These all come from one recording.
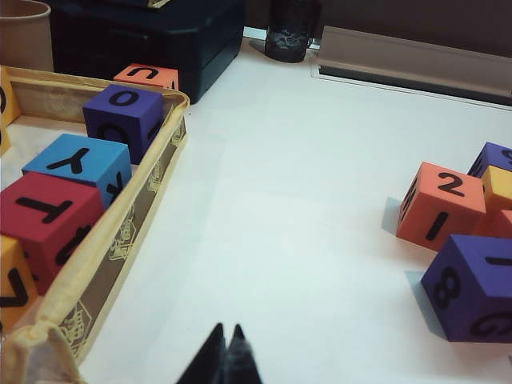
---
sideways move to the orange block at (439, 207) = Right 14 centimetres.
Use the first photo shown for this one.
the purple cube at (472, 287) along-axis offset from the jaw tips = 10 centimetres.
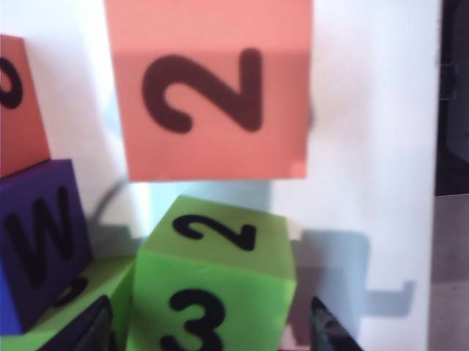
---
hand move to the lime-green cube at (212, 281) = Right 0 centimetres / up 0 centimetres / forward 1 centimetre.
